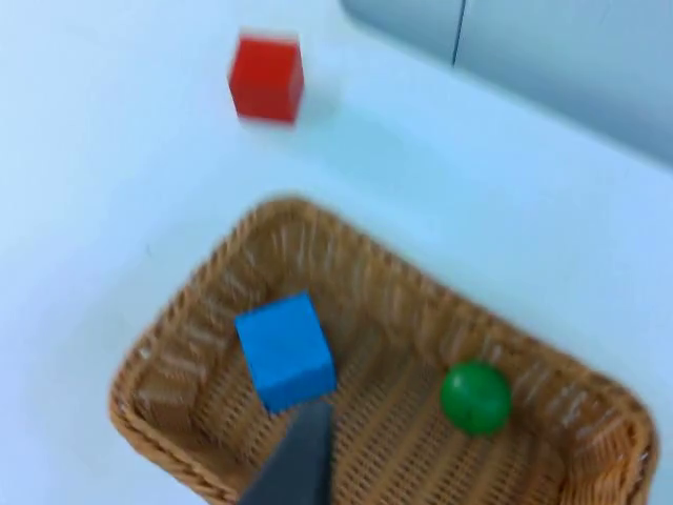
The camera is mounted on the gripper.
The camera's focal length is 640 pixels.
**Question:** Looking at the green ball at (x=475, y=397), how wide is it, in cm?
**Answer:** 4.3 cm.

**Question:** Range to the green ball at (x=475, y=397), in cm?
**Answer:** 39.2 cm.

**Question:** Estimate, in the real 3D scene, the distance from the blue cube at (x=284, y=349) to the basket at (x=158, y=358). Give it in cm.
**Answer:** 8.1 cm.

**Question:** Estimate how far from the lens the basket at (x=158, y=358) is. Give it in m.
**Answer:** 0.401 m.

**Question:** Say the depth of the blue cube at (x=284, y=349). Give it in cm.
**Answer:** 39.0 cm.

